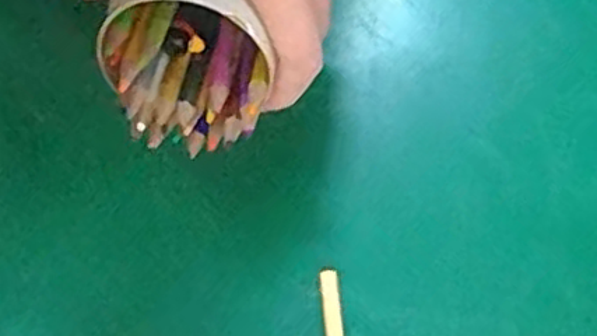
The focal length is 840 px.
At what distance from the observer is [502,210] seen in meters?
0.398

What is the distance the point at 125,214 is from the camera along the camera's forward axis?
0.413 meters

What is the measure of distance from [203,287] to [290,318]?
0.044 meters

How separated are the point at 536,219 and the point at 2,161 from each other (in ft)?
0.857

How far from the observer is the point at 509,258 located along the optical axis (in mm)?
392

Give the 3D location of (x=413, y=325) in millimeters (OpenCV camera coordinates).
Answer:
(53, 72, 385)

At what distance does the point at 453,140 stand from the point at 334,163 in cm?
5.9

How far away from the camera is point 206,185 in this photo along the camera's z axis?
41.0 centimetres

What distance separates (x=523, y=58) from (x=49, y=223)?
247mm

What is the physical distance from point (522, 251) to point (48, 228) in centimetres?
22.7

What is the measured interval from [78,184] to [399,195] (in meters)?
0.156

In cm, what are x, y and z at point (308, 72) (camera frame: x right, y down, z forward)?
(0.4, -3.4, 30.1)

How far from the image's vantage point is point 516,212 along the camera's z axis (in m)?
0.397

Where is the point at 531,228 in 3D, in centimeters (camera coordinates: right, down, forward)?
(11.2, 2.9, 39.5)

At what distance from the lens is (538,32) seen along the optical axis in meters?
0.418

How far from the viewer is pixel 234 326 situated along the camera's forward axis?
393 mm

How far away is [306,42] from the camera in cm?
29.2

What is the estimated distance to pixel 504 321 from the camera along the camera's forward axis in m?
0.384
